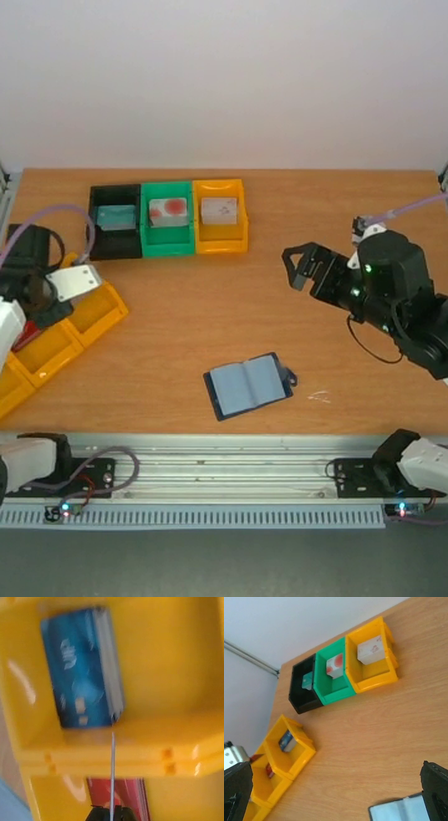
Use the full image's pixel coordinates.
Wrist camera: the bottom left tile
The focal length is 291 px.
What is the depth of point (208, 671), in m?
0.21
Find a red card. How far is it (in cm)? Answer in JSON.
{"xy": [127, 799], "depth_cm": 26.3}
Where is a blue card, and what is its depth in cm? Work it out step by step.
Position in the image: (81, 666)
Edge pixels: (50, 676), (118, 663)
Apparent size = sqrt((118 - 50)^2 + (676 - 663)^2) = 69 px
Actual size: about 5.8 cm
Depth = focal length * actual size / apparent size = 291 * 5.8 / 69 = 24.5 cm
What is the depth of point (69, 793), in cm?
25.0
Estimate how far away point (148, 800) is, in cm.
26.7
